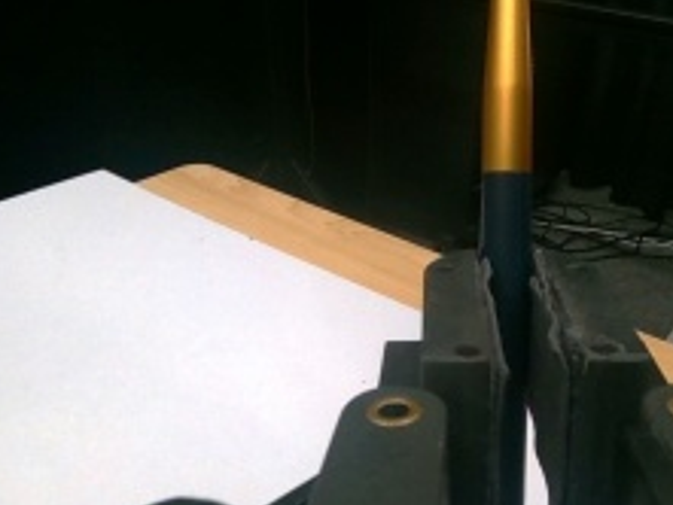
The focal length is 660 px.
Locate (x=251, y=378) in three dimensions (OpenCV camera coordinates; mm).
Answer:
(-47, 72, 389)

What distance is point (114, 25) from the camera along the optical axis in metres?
1.15

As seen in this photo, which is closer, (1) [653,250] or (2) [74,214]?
(2) [74,214]

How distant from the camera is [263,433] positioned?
351mm

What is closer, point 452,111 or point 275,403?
point 275,403

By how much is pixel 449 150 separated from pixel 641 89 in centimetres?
73.0

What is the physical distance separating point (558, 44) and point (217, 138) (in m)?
0.99

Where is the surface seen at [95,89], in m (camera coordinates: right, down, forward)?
(-0.384, -0.266, 1.165)

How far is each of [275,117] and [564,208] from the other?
1.06m

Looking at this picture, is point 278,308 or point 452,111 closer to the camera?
point 278,308

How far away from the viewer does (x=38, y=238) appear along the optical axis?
1.762 ft

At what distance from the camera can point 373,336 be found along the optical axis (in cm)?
41.8

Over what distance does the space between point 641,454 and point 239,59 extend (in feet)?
4.61

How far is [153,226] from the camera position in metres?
0.55

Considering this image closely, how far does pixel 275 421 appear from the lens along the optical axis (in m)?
0.36

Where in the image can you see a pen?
[507, 83]

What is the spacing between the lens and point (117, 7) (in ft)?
3.75

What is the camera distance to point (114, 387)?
1.271ft
